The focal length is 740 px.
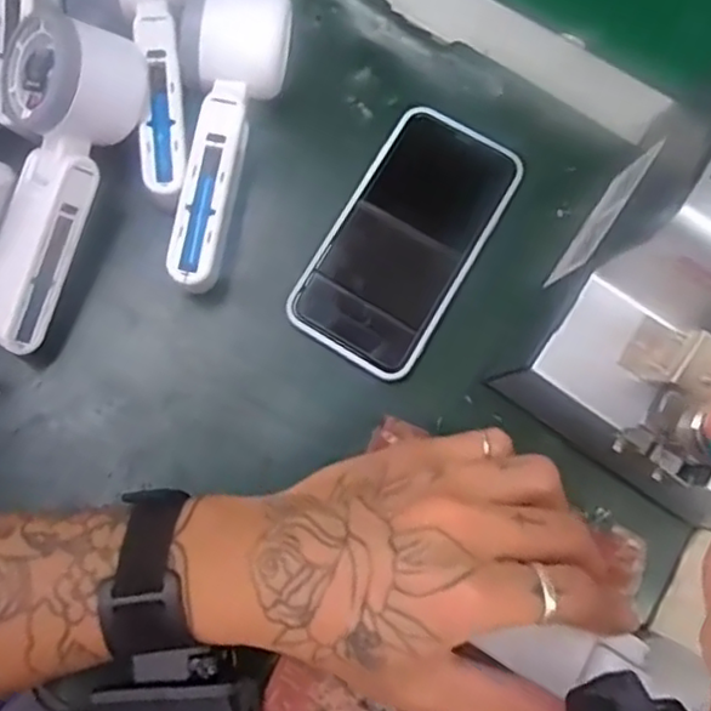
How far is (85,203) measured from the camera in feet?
1.174

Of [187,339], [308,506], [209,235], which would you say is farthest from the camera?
[187,339]

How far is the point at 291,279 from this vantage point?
1.309 feet

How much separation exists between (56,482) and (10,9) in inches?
9.95

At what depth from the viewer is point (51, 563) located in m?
0.310

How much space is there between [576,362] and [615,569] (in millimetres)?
97

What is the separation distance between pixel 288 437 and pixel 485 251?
0.485 ft

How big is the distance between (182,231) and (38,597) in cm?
17.5

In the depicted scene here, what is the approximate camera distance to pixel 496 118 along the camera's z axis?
41.9 cm

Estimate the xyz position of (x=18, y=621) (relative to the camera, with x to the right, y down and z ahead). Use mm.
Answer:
(-138, 107, 305)

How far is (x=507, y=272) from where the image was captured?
16.10 inches

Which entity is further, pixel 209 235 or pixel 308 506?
pixel 209 235

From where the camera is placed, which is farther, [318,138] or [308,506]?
[318,138]

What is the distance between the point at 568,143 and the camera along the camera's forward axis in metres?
0.420

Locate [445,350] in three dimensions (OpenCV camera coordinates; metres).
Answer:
(0.047, -0.005, 0.405)

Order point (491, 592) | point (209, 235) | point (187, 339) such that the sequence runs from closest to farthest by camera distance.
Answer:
point (491, 592) < point (209, 235) < point (187, 339)

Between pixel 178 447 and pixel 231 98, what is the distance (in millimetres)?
185

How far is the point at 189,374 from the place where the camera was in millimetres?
392

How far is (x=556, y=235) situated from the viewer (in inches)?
16.26

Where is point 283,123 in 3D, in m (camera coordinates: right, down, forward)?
(-0.042, -0.136, 0.411)

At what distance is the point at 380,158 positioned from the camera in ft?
1.336

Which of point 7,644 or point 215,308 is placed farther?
point 215,308

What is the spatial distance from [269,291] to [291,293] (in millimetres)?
13
